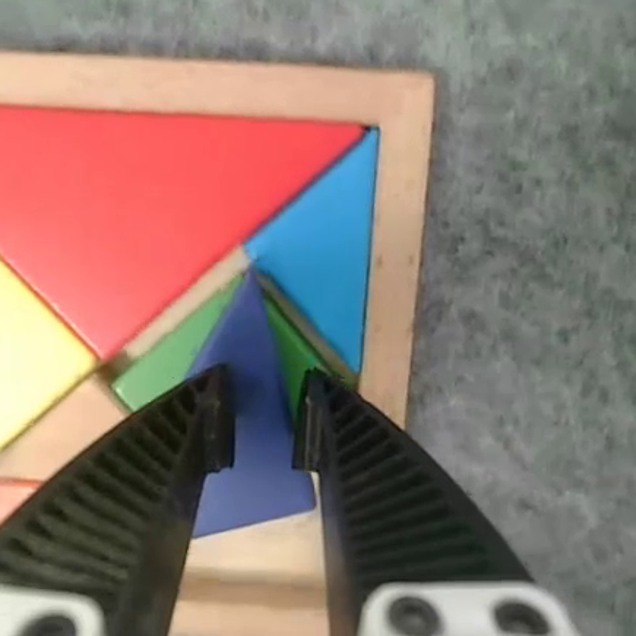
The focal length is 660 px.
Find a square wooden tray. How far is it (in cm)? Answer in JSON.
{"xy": [399, 227], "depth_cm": 13.0}
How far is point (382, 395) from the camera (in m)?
0.14
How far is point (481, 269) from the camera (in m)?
0.13
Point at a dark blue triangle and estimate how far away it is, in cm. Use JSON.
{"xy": [246, 337], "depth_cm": 13.3}
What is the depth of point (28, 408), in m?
0.14
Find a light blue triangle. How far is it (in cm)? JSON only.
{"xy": [326, 263], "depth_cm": 13.3}
